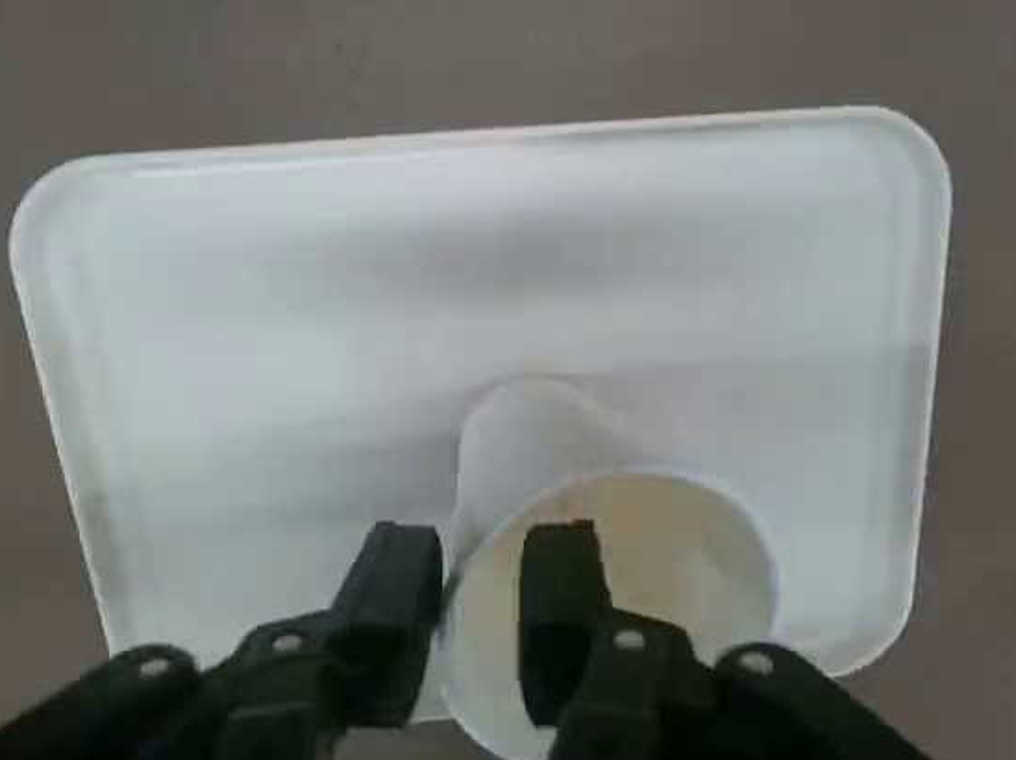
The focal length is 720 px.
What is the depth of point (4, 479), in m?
0.252
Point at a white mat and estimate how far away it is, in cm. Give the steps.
Location: (267, 346)
Endpoints: (43, 391), (931, 391)
Size in the image = 931 - 43 = 888 px
Real size: about 31.4 cm
Depth = focal length * real size / size in the image = 720 * 31.4 / 888 = 25.5 cm
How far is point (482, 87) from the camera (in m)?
0.230
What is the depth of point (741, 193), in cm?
24.0
